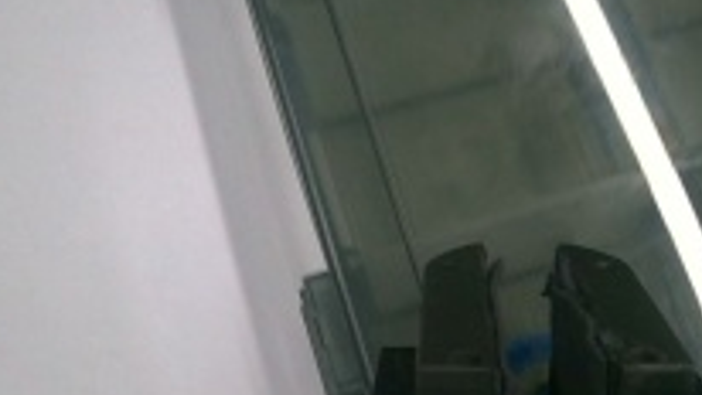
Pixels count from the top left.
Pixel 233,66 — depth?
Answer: 18.9 cm
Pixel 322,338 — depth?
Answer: 12.1 cm
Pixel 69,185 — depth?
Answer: 18.1 cm
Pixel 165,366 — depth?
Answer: 16.2 cm
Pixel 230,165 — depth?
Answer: 17.9 cm
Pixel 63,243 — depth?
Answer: 17.5 cm
